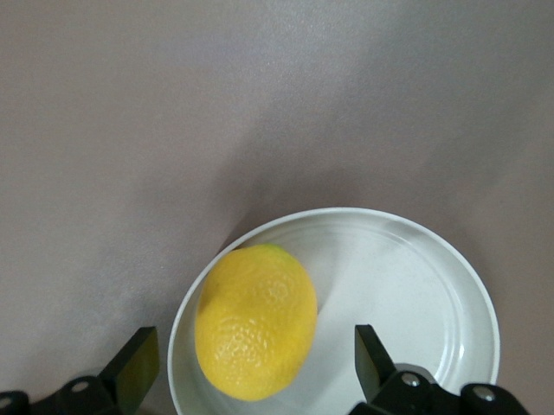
The plate at pixel <415, 285> is positioned to the gripper's right.
Measured along the approach axis, the fingertips are short of the plate at pixel <415, 285> by 5.1cm.
From where the picture was taken, the lemon at pixel <255, 322> is about 16.2cm away.
Pointing the fingers straight at the lemon at pixel <255, 322> calls for a shift of 0.0cm left and 0.5cm up.
